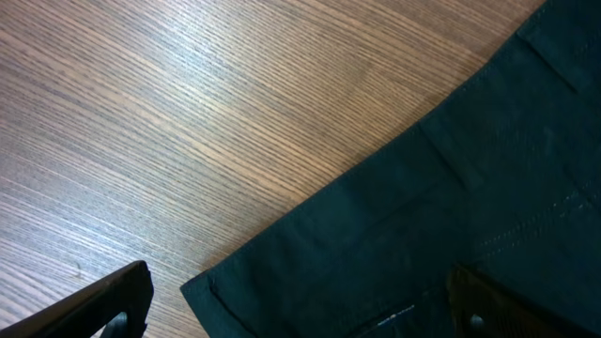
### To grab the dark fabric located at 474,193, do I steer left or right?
Right

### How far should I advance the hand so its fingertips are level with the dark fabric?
3.7 inches

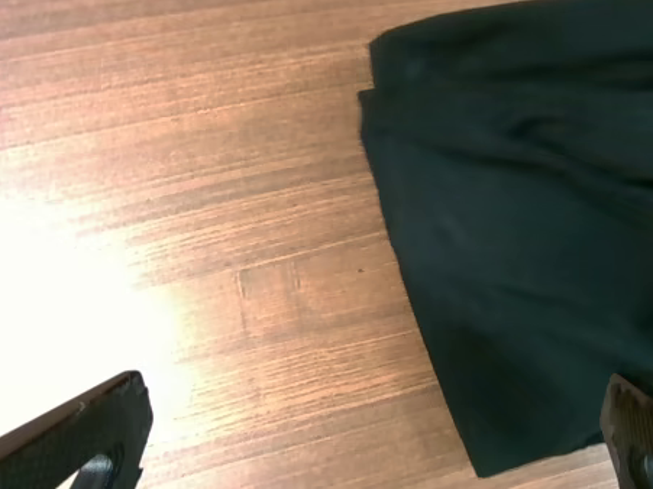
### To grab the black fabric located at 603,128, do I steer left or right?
Right

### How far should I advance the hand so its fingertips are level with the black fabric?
10.6 inches

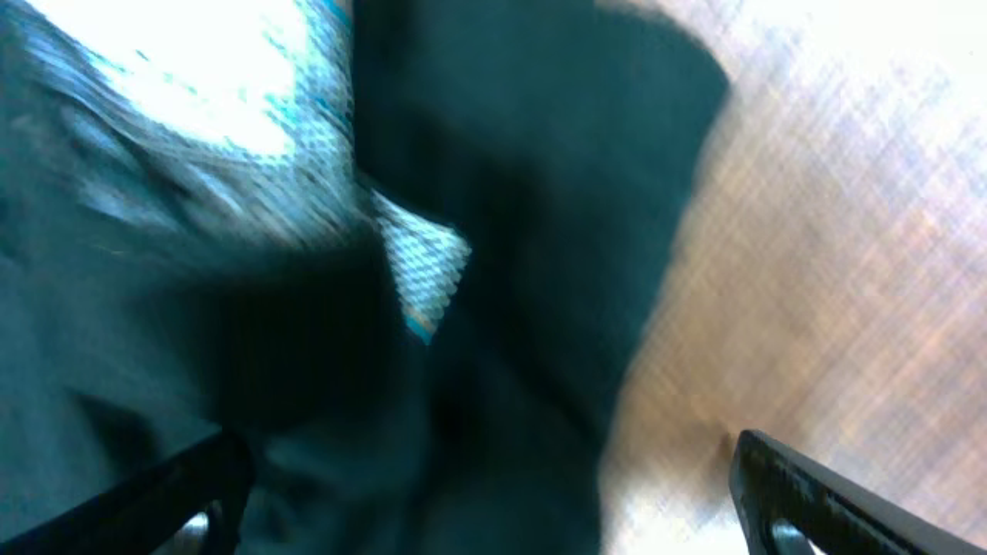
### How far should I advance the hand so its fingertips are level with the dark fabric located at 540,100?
1.3 inches

